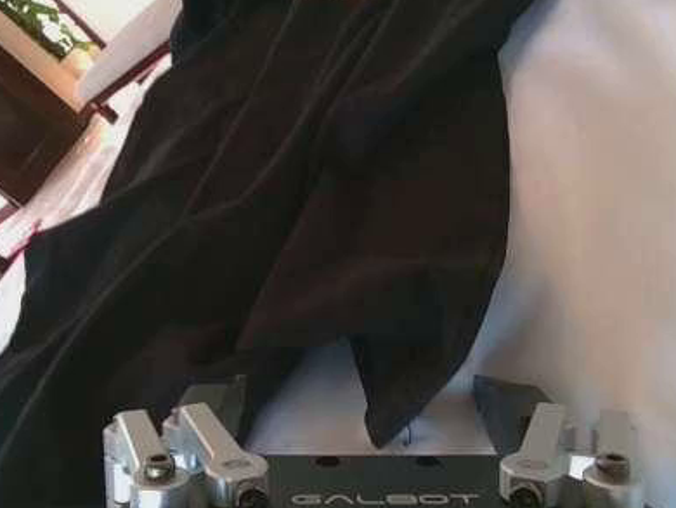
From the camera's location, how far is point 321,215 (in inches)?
12.52

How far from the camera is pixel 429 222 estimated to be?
0.276 meters

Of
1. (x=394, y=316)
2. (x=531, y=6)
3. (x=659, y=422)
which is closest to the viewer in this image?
(x=659, y=422)

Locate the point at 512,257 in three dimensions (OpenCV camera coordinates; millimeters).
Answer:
(61, 1, 238)

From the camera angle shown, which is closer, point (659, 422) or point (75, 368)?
point (659, 422)

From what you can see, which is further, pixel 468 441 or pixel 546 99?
pixel 546 99

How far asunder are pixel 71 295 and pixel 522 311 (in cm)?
32.9

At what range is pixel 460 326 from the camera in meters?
0.225

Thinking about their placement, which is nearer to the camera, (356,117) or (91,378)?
(91,378)

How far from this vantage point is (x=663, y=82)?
24.0 centimetres

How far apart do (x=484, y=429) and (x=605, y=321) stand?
47mm

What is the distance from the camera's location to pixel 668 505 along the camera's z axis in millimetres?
162

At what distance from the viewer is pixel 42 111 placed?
4.882 meters

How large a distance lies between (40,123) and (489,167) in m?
5.176

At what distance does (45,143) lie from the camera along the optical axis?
4862mm

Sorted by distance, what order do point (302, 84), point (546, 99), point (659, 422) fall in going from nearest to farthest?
point (659, 422) < point (546, 99) < point (302, 84)

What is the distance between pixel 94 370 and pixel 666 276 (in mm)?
236

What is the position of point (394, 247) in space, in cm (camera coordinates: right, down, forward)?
(2.3, -0.3, 28.0)

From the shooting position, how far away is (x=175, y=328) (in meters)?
0.316

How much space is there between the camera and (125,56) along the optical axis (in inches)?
144.39

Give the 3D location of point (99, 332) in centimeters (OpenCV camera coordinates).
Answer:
(-10.9, 3.6, 31.0)

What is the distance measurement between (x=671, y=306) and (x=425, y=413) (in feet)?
0.265

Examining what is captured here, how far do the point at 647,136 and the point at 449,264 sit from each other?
0.262 feet
